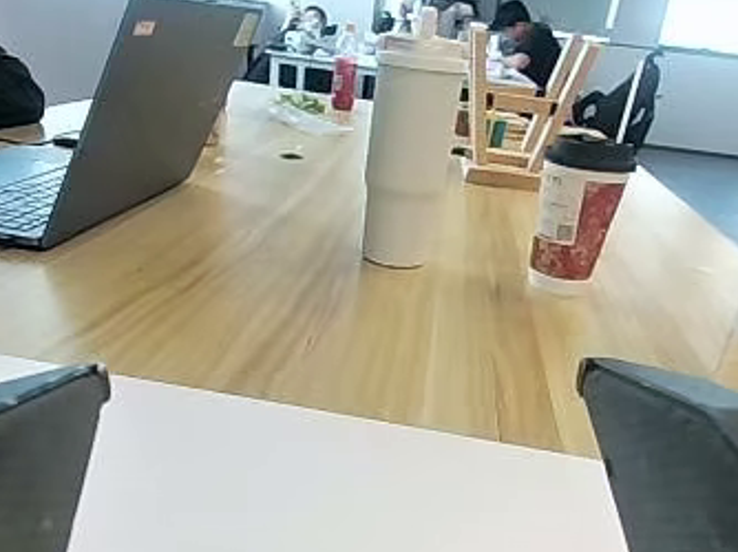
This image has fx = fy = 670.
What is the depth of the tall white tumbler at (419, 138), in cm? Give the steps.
True size: about 7.3 cm
Opposite edges: (372, 133), (451, 142)
Size in the image = sqrt((451 - 372)^2 + (142 - 133)^2) = 80 px
Distance = focal length * true size / size in the image = 670 * 7.3 / 80 = 61.1 cm
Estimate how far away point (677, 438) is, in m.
0.07
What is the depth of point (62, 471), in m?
0.09
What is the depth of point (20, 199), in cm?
71.3
